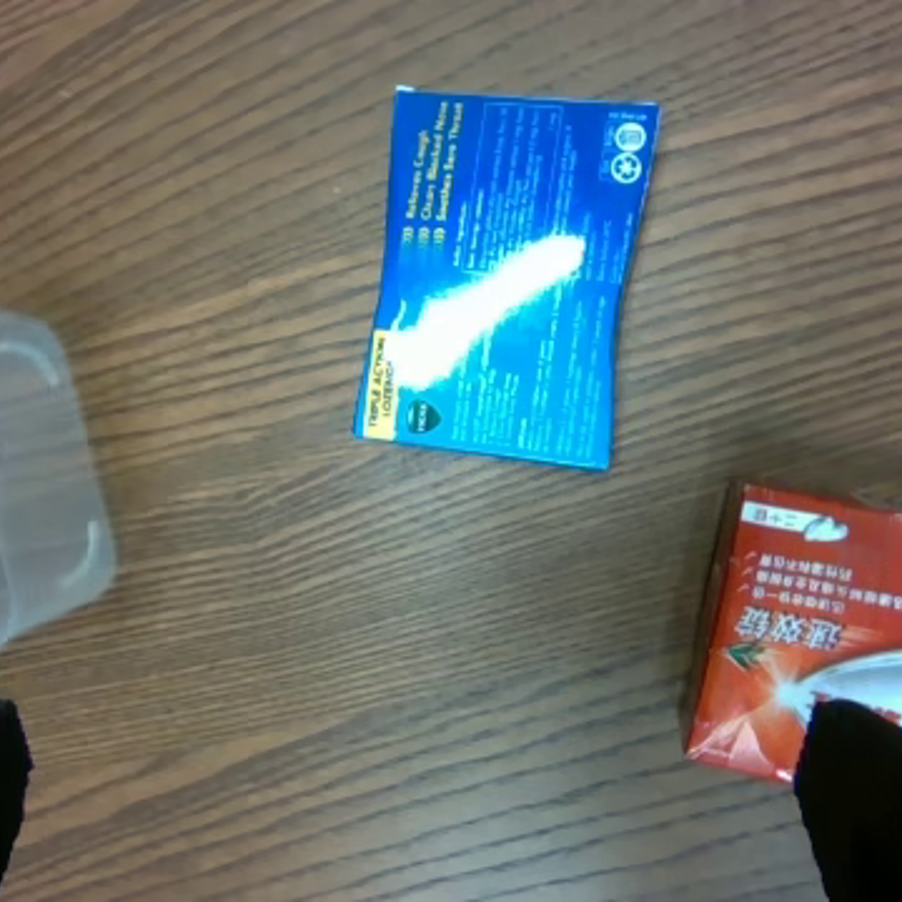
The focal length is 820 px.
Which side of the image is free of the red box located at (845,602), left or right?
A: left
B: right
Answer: A
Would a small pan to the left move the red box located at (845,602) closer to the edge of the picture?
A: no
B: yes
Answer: B
